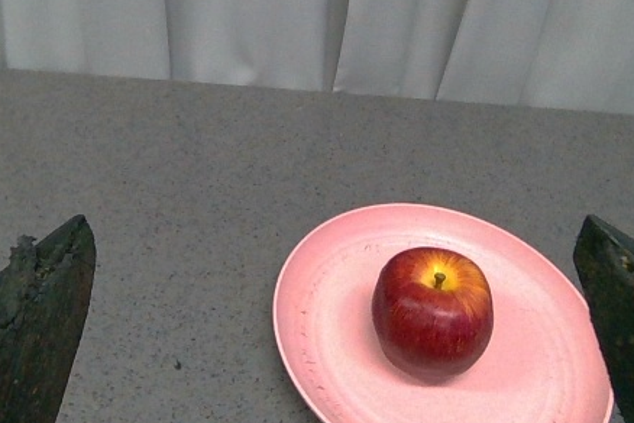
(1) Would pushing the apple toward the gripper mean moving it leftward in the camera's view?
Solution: yes
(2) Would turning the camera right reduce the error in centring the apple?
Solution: yes
